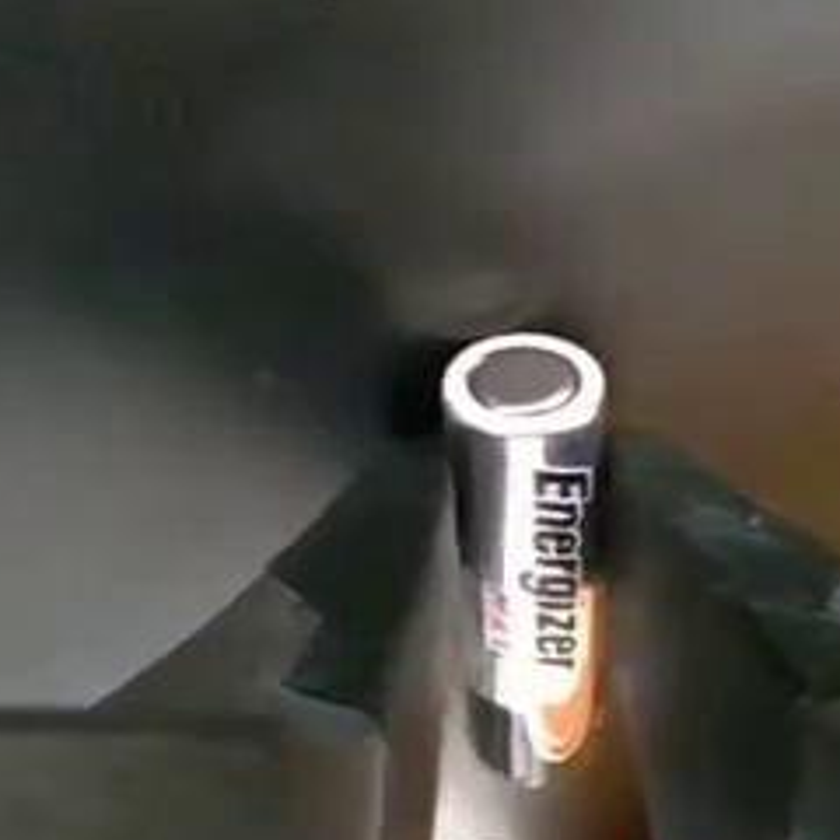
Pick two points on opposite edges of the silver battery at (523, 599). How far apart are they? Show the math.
Actual span ≈ 4.1 cm
Opposite edges: (523, 334), (523, 782)
Apparent span = 782 - 334 = 448 px
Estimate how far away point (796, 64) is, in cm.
9.7
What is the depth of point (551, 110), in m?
0.092
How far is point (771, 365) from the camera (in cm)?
11.2
